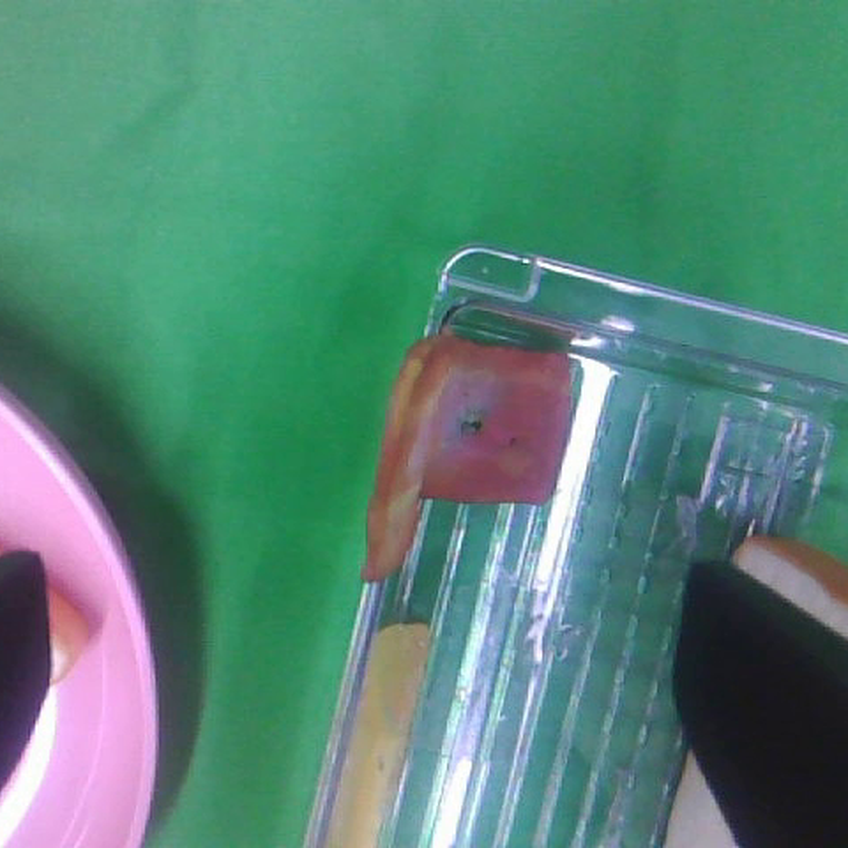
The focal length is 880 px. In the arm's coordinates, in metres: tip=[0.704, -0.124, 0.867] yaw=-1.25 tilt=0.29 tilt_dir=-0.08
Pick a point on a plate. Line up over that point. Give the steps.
Plate: pixel (78, 790)
Going straight down, the gripper lands at: (312, 473)
Gap right in the picture ≈ -0.057 m
Gap up in the picture ≈ -0.076 m
Picture right, in the arm's axes = (cos(yaw), sin(yaw)) = (cos(-1.25), sin(-1.25)) = (0.315, -0.949)
Picture up, in the arm's axes = (-sin(yaw), cos(yaw)) = (0.949, 0.315)
Move = gap right × picture right + gap up × picture up = -0.057 × (0.315, -0.949) + (-0.076) × (0.949, 0.315) = (-0.090, 0.030) m
Target = tip + move = (0.704, -0.124) + (-0.090, 0.030) = (0.614, -0.094) m
Distance to move = √((-0.090)² + 0.030²) = 0.095 m
Lined up before moving (within 0.02 m)? 0.095 ≥ 0.02, so no
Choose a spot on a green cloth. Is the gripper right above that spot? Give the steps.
Green cloth: pixel (181, 216)
Going straight down, the gripper lands at: (312, 473)
Gap right in the picture ≈ -0.032 m
Gap up in the picture ≈ 0.064 m
Picture right, in the arm's axes = (cos(yaw), sin(yaw)) = (cos(-1.25), sin(-1.25)) = (0.315, -0.949)
Picture up, in the arm's axes = (-sin(yaw), cos(yaw)) = (0.949, 0.315)
Move = gap right × picture right + gap up × picture up = -0.032 × (0.315, -0.949) + 0.064 × (0.949, 0.315) = (0.051, 0.051) m
Target = tip + move = (0.704, -0.124) + (0.051, 0.051) = (0.755, -0.073) m
Distance to move = √(0.051² + 0.051²) = 0.072 m
Lined up (within 0.02 m)? 0.072 ≥ 0.02, so no
